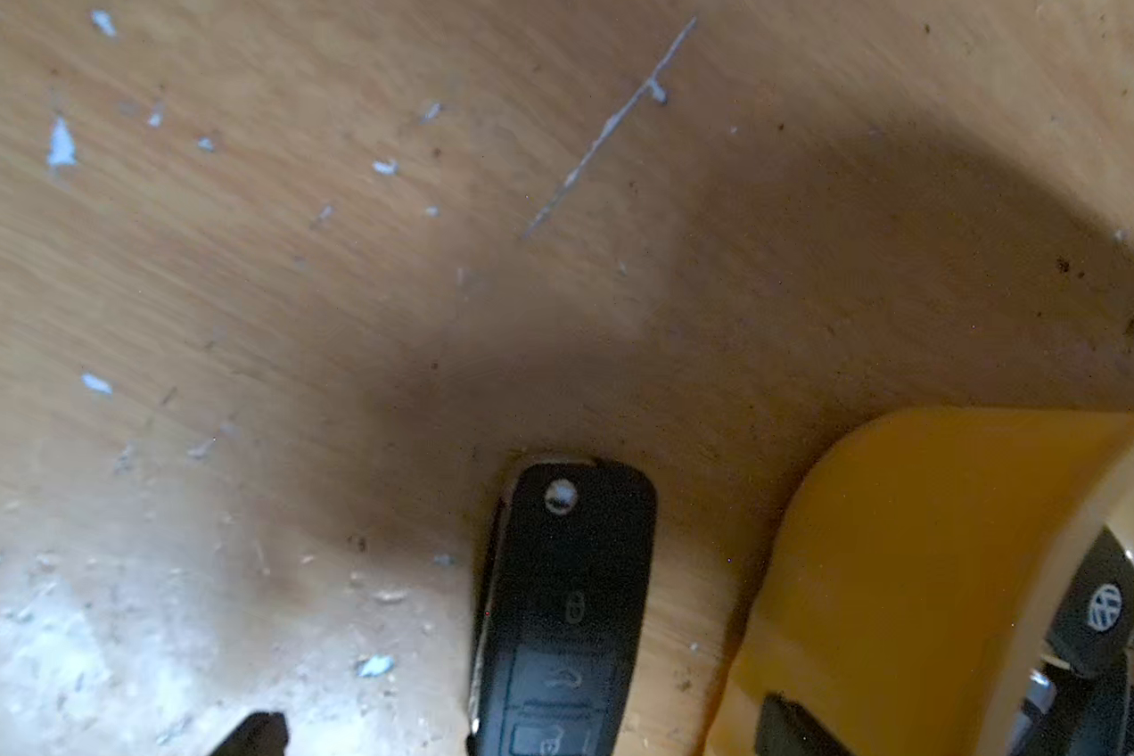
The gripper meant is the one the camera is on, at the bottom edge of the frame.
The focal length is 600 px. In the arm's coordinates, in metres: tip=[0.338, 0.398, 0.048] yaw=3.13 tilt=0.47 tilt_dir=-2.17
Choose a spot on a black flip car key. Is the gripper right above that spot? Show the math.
Black flip car key: at (572, 528)
Spot straight below the gripper: (481, 668)
Gap right in the picture ≈ 0.018 m
Gap up in the picture ≈ 0.026 m
Picture right, in the arm's axes = (cos(yaw), sin(yaw)) = (cos(3.13), sin(3.13)) = (-1.000, 0.012)
Picture up, in the arm's axes = (-sin(yaw), cos(yaw)) = (-0.012, -1.000)
Move = gap right × picture right + gap up × picture up = 0.018 × (-1.000, 0.012) + 0.026 × (-0.012, -1.000) = (-0.018, -0.026) m
Target = tip + move = (0.338, 0.398) + (-0.018, -0.026) = (0.320, 0.372) m
Distance to move = √((-0.018)² + (-0.026)²) = 0.032 m
Lined up (within 0.02 m)? 0.032 ≥ 0.02, so no
